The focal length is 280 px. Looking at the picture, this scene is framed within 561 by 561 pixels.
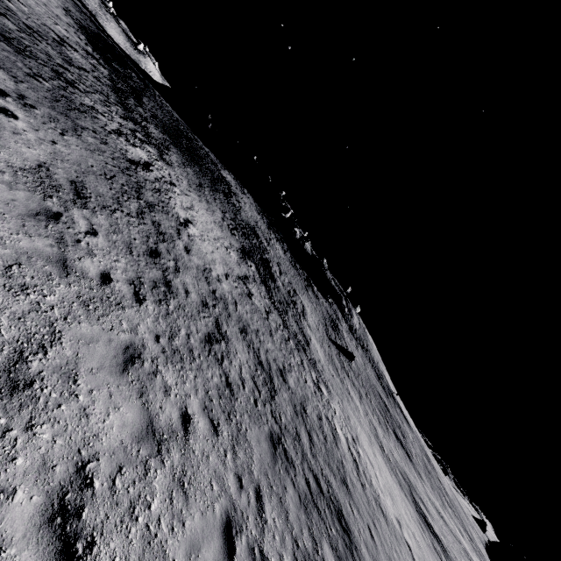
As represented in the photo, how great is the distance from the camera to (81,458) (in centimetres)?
399

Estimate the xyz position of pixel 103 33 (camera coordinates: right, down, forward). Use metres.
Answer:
(-26.92, -37.61, 42.75)

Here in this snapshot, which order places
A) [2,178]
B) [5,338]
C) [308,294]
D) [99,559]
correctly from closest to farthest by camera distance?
[99,559]
[5,338]
[2,178]
[308,294]

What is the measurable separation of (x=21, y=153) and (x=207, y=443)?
9094 millimetres

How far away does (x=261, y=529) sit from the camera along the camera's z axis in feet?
20.6

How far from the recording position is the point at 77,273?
647 centimetres

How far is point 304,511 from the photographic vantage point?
832 centimetres

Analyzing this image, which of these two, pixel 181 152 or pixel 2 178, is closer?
pixel 2 178

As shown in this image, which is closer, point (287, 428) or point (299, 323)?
point (287, 428)

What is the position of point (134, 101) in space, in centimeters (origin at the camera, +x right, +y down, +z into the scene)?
(-1542, -1894, 2964)

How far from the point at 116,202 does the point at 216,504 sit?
1052 centimetres

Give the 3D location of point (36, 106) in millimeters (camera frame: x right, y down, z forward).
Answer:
(-9057, -6455, 10406)

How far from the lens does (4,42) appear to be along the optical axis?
1166 cm

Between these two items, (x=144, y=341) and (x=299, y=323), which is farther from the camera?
(x=299, y=323)

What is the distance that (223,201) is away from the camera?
110 feet

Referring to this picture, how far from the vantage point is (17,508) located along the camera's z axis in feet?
10.2

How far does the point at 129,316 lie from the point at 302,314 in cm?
2758

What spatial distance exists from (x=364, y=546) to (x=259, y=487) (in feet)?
21.5

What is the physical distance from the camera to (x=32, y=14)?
18938mm

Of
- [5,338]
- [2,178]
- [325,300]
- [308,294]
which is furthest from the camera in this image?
[325,300]

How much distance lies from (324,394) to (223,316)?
11.3 meters

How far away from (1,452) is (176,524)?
2853 mm

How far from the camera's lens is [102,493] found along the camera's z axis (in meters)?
3.94
